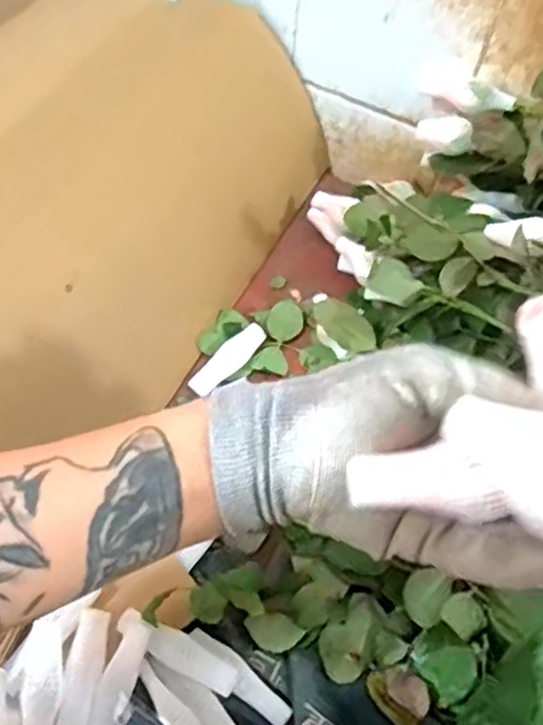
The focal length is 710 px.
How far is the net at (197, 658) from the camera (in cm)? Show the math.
Endpoints: (150, 634), (235, 685)
True size ≈ 6.9 cm
Size in the image = √((235 - 150)² + (685 - 634)²) = 99 px
Distance from the camera = focal length · true size / size in the image = 710 · 6.9 / 99 = 49.5 cm
